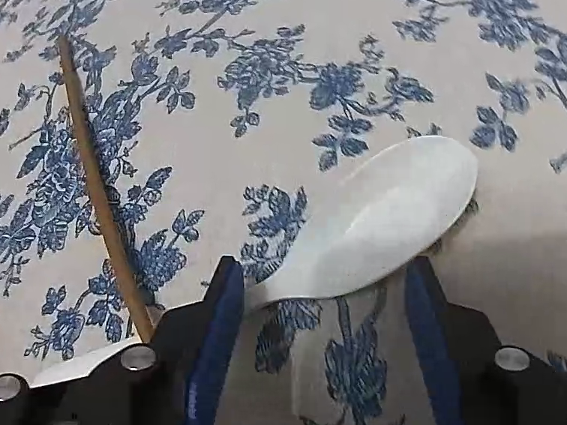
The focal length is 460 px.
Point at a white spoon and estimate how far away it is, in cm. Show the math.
Position in the image: (400, 202)
Edge pixels: (328, 195), (391, 272)
Apparent size = sqrt((391 - 328)^2 + (272 - 195)^2) = 99 px
Actual size ≈ 3.0 cm
Distance = focal length * actual size / apparent size = 460 * 3.0 / 99 = 13.9 cm
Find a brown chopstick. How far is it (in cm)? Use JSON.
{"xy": [116, 252], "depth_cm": 14.2}
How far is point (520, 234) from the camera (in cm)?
13.2
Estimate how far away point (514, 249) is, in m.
0.129
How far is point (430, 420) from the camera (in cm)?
10.6
